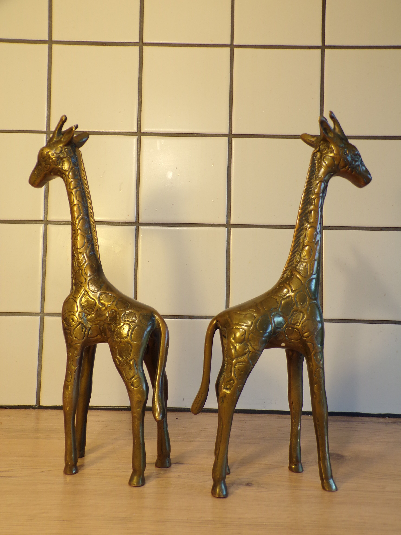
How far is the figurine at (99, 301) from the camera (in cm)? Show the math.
Edges: (88, 132), (132, 486)
Actual span ≈ 28.2 cm
Span in the image = sqrt((132 - 88)^2 + (486 - 132)^2) = 357 px
Focal length ≈ 430 px
Depth = focal length * actual span / span in the image = 430 * 28.2 / 357 = 34.0 cm
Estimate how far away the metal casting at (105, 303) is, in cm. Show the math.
Edges: (88, 132), (131, 484)
Actual span ≈ 28.0 cm
Span in the image = sqrt((131 - 88)^2 + (484 - 132)^2) = 355 px
Depth = focal length * actual span / span in the image = 430 * 28.0 / 355 = 33.9 cm
